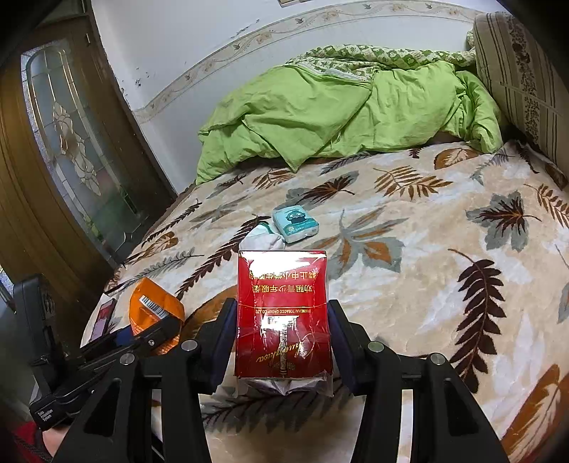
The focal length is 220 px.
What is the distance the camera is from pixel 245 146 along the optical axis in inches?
23.17

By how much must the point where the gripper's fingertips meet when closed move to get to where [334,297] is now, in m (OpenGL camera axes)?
(0.057, -0.020, -0.100)

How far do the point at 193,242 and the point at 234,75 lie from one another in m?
0.800

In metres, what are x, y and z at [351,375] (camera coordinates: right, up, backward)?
(0.025, -0.046, -0.065)

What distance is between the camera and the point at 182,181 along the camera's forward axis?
1169 millimetres

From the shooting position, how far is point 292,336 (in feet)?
0.319

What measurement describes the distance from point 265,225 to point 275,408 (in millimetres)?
266

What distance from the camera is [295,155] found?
21.43 inches

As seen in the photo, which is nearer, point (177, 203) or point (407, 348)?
point (407, 348)

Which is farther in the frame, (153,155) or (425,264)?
(153,155)

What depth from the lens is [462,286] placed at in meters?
0.163

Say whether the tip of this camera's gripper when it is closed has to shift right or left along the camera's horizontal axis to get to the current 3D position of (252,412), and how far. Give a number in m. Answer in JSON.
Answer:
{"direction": "left", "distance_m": 0.026}

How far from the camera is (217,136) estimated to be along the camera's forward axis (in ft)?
2.242

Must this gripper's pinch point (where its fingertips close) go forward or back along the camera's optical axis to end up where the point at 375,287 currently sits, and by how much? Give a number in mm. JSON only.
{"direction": "forward", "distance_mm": 88}

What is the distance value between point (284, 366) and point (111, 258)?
1030 mm

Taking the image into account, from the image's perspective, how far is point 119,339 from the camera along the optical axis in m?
0.165

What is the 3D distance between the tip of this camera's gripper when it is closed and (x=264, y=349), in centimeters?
3.8

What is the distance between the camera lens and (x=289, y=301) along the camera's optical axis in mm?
104

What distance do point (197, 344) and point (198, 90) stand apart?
3.726 feet

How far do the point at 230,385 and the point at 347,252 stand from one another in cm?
21.2

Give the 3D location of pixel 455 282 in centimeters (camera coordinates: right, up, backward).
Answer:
(18.2, -3.9, -17.2)

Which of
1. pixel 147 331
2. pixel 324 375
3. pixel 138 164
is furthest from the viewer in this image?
pixel 138 164

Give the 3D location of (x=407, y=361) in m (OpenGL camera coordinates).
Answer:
(0.049, -0.044, -0.065)

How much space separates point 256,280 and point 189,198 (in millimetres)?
729

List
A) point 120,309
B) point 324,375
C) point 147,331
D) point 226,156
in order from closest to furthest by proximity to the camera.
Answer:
1. point 324,375
2. point 147,331
3. point 120,309
4. point 226,156

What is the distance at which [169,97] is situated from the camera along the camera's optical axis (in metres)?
0.843

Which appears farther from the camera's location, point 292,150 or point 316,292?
point 292,150
